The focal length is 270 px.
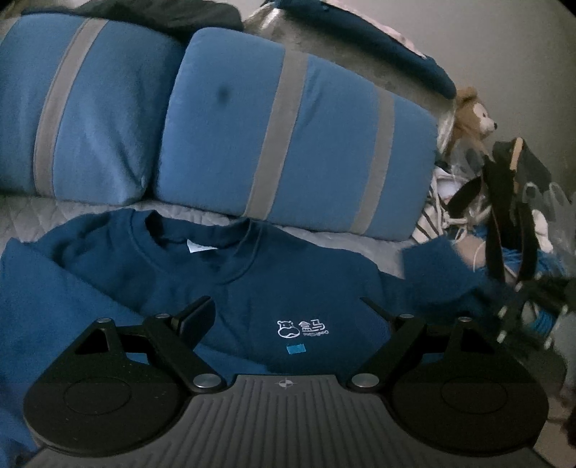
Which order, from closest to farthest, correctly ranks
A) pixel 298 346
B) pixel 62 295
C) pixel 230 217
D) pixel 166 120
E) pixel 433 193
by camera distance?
pixel 62 295 < pixel 298 346 < pixel 166 120 < pixel 230 217 < pixel 433 193

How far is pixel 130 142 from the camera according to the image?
32.4 centimetres

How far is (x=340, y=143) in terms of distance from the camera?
17.38 inches

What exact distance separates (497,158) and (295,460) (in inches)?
49.70

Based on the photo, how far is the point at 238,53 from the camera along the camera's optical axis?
1.135 ft

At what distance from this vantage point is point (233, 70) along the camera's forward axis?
351mm

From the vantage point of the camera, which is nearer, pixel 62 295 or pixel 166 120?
pixel 62 295

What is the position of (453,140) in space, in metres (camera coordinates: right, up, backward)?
(0.517, 0.312, -0.663)

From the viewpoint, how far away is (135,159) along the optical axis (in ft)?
1.108

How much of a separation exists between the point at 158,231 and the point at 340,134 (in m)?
0.335

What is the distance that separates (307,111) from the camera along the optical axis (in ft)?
1.328

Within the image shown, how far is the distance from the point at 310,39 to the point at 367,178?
327mm

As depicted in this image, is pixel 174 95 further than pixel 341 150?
No

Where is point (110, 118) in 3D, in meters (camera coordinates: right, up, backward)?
(-0.252, 0.177, -0.294)

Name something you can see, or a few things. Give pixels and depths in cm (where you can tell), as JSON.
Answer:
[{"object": "grey quilted seat", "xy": [43, 215]}, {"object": "ribbed sleeve cuff", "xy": [432, 266]}, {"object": "small white logo", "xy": [305, 327], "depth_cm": 29.4}, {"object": "dark blue sweatshirt", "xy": [252, 288], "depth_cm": 32.0}, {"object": "brown plush toy", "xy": [471, 115], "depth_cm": 69.5}]

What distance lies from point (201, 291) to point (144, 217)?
12.5 centimetres

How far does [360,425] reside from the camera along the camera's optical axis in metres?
0.044

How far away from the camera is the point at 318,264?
38.1cm
